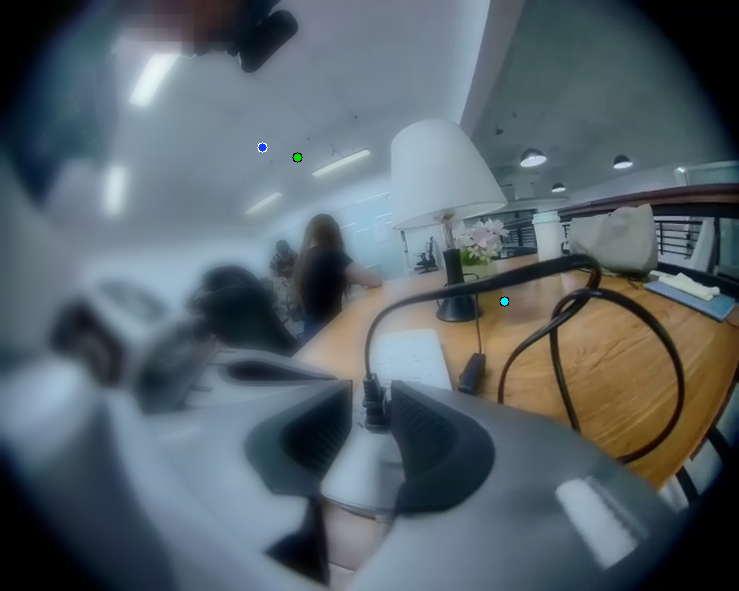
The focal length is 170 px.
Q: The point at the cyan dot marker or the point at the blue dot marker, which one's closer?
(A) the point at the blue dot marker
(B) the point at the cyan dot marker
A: (B)
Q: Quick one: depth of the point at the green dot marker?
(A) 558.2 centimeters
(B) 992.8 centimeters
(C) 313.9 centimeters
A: (C)
